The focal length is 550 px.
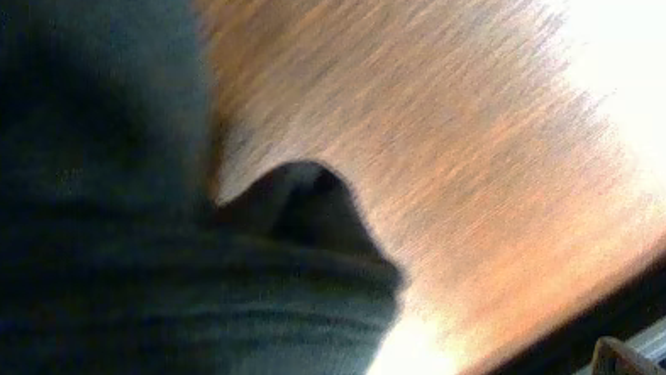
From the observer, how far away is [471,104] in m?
0.119

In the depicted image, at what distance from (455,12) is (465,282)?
0.104 metres

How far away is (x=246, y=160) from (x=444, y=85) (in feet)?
0.142

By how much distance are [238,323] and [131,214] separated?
0.061ft

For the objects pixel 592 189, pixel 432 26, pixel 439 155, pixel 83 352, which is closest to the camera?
pixel 83 352

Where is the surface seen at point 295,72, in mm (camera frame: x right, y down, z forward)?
(-6, -21, 100)

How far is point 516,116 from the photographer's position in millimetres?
126

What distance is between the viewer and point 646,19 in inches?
4.55

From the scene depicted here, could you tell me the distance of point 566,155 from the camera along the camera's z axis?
14.4cm

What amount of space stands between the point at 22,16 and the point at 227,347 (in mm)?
45

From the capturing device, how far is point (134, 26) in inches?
2.92

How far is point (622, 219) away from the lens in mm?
183

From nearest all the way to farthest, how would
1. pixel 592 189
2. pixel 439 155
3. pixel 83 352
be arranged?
1. pixel 83 352
2. pixel 439 155
3. pixel 592 189

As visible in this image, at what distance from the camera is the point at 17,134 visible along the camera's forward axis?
0.065 meters

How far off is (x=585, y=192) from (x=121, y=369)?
0.463 feet

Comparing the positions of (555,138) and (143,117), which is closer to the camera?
(143,117)

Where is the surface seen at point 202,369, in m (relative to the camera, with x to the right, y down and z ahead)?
(-0.015, 0.022, 0.068)

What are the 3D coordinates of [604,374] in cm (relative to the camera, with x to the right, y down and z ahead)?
(4.5, 3.1, 8.8)

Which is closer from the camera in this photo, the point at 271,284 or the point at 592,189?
the point at 271,284

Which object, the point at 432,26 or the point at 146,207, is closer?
the point at 146,207

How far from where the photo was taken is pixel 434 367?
22.5 centimetres

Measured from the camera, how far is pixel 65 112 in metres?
0.067
